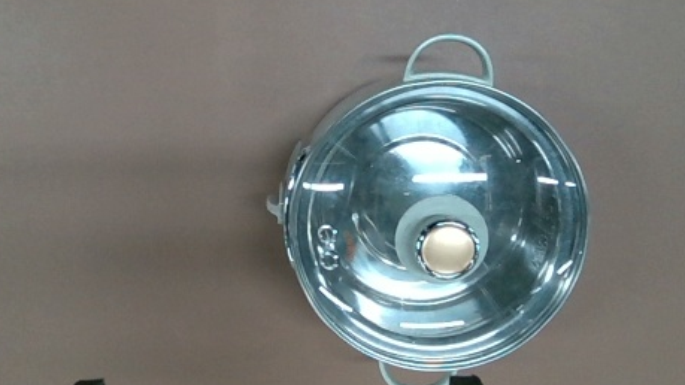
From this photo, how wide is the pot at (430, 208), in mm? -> ~247 millimetres.
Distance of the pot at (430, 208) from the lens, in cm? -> ~44.6 centimetres.
